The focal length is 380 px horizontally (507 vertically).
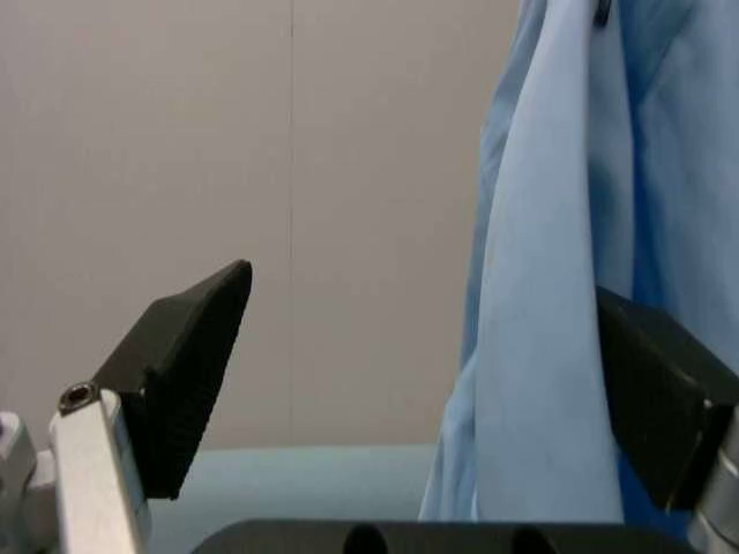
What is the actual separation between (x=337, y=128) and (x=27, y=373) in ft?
1.851

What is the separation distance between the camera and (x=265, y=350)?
0.591 meters

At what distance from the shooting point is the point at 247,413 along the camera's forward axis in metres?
0.584

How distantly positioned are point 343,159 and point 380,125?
2.92 inches

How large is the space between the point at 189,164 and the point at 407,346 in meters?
0.415

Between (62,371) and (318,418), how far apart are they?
1.322ft

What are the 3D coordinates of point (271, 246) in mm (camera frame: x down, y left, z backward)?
(-39, 152, -600)

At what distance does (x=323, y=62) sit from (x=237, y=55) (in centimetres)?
14.4

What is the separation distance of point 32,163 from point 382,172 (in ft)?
1.852

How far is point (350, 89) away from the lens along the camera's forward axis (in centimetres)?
61.5

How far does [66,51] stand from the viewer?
0.611 m

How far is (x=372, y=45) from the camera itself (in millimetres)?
620

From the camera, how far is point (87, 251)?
59.1 cm

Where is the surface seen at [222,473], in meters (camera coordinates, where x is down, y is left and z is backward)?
(0.211, 0.208, -0.537)

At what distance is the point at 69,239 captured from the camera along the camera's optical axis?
0.591 metres

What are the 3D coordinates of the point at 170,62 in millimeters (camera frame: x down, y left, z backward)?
(-269, 325, -615)

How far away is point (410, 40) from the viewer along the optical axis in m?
0.620

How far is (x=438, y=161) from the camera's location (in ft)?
1.989
